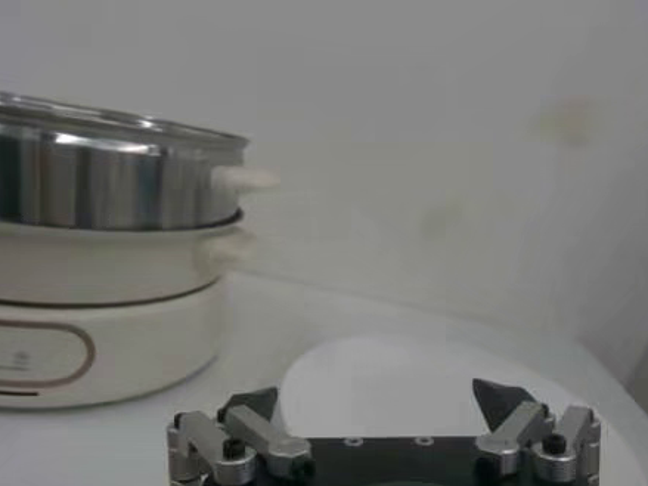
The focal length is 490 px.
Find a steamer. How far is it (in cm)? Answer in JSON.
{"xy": [42, 163], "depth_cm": 31.1}
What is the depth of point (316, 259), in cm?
78.7
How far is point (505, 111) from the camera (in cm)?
71.2
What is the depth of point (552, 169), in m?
0.726
